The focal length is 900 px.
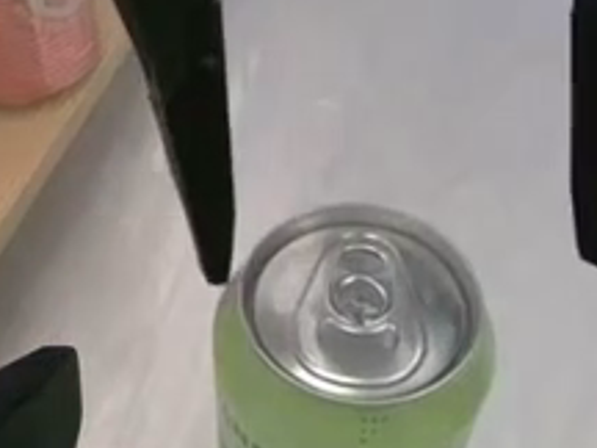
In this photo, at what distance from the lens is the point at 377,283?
0.639ft

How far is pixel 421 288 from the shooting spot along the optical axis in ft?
0.64

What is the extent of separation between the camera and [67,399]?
10.1 centimetres

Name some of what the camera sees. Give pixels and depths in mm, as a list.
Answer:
- light-green can (352, 418): 180 mm

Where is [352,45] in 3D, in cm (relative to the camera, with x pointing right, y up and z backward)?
(2.6, 8.9, -45.0)

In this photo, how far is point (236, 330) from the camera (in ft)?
0.62

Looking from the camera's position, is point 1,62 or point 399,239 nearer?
point 399,239

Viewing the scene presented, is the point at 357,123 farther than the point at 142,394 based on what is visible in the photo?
Yes

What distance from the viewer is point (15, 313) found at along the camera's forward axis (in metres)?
0.33

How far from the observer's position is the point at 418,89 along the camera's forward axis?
16.99 inches

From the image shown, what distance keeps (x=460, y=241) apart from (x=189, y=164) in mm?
237

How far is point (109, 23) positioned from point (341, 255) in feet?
0.69

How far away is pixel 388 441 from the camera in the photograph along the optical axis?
0.597ft

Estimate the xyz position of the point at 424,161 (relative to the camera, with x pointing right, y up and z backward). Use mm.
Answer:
(55, 27, -398)

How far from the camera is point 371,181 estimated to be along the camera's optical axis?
0.39 metres

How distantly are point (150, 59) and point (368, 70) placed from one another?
30.8cm

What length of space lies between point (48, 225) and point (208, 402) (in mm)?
106

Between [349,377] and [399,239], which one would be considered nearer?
[349,377]
